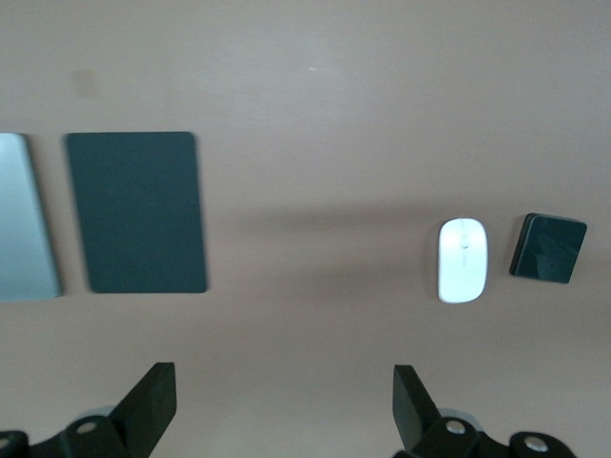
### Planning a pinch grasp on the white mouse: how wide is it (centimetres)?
6.0

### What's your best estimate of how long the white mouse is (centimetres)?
11.0

